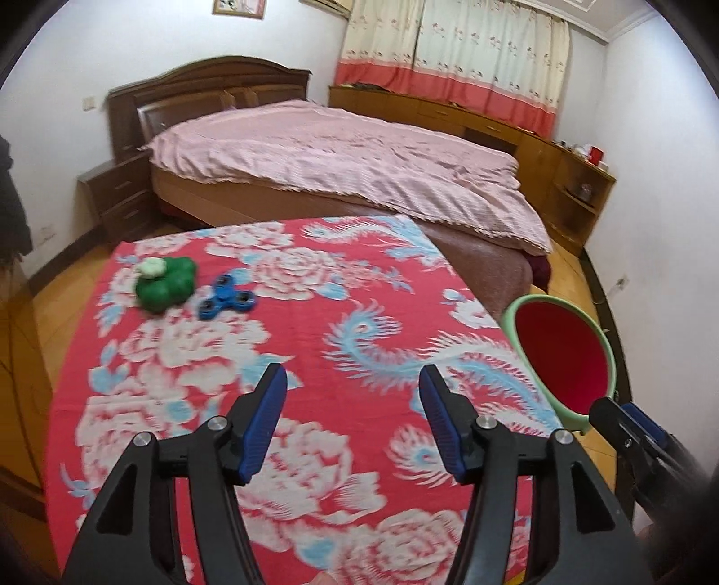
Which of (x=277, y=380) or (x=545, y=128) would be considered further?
(x=545, y=128)

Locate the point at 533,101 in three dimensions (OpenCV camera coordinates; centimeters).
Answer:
(192.4, -213.5, 195.4)

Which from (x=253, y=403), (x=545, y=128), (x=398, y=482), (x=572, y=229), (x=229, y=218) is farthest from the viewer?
(x=545, y=128)

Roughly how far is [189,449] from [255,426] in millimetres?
24

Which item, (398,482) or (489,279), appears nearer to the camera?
(398,482)

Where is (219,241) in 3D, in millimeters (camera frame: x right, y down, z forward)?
(-215, -88, 390)

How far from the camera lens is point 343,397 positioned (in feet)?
0.777

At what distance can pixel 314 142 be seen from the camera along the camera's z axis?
1.190m

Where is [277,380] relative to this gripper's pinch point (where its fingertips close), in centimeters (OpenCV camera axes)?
(-3.2, -0.1, -2.3)

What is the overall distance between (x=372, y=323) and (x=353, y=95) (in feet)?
10.954

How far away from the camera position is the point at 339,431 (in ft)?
0.695

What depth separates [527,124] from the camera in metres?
2.157

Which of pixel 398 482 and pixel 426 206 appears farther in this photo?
pixel 426 206

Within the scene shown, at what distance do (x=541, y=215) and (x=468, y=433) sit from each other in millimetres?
2797

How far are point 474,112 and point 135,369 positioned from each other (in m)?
3.203

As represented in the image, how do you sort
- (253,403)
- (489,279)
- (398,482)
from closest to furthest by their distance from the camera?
(253,403) < (398,482) < (489,279)

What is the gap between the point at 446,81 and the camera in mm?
2298

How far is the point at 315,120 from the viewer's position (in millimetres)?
1656

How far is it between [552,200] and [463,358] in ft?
8.464

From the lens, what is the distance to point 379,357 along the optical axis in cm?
27.2

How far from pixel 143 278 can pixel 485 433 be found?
0.374m

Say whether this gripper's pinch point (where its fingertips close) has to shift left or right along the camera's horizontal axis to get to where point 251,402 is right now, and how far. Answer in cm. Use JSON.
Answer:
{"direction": "left", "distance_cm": 3.6}

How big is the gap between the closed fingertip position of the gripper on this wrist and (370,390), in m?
0.125

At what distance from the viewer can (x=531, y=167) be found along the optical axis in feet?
6.942

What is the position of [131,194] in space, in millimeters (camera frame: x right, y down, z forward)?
(-1258, -578, 1085)

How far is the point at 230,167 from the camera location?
0.925 m

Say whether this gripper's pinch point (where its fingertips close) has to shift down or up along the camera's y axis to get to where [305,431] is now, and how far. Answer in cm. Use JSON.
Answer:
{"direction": "down", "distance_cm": 7.6}
